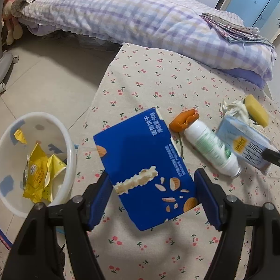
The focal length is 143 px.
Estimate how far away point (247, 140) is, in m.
0.193
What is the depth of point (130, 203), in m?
0.102
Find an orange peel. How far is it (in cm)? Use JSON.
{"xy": [184, 121], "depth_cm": 23.1}
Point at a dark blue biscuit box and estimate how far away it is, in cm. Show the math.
Pixel: (146, 174)
Edges: (113, 186), (179, 154)
Apparent size = √((179 - 113)² + (186 - 154)²) = 73 px
Physical size ≈ 5.6 cm
Depth = focal length × physical size / apparent size = 143 × 5.6 / 73 = 11.0 cm
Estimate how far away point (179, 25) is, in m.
0.342
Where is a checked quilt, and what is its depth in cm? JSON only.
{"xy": [136, 19], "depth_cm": 36.4}
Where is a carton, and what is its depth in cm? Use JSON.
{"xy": [246, 144], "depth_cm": 19.6}
